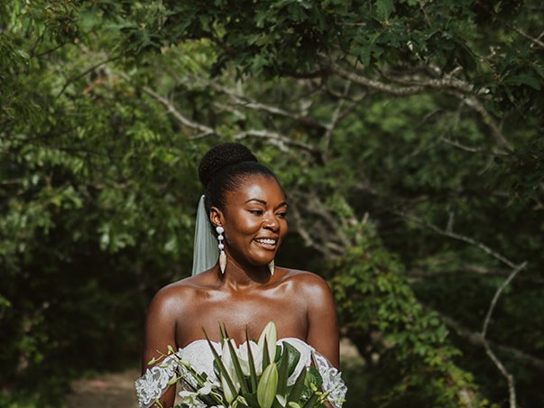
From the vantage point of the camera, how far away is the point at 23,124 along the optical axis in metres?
7.72

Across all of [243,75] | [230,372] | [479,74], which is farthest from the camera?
[243,75]

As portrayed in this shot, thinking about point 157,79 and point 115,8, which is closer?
point 115,8

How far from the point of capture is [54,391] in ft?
52.1

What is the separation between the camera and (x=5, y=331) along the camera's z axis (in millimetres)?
15373

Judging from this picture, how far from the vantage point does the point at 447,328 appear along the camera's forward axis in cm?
1047

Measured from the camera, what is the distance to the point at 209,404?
10.6 ft

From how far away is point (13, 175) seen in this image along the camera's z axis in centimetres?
1355

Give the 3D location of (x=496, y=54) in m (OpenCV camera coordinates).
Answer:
(1.56, -1.03, 6.82)

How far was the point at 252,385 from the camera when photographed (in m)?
3.14

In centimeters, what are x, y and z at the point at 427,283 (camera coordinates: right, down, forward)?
(205, 106, 1279)

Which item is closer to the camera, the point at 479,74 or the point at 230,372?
the point at 230,372

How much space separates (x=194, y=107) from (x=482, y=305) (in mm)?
4407

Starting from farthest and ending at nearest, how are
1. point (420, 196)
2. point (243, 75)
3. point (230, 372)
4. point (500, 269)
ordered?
1. point (420, 196)
2. point (500, 269)
3. point (243, 75)
4. point (230, 372)

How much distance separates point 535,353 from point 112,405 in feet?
25.4

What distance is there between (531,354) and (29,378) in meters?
8.52

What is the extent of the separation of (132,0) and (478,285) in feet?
21.5

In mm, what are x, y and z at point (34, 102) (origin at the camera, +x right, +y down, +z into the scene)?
(-2015, -856, 8216)

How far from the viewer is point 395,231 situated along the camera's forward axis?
14.0m

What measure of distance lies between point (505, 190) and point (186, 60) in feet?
13.3

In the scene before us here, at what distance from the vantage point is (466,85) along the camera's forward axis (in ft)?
28.8

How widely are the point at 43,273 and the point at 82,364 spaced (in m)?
3.88

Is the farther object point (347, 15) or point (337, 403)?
point (347, 15)
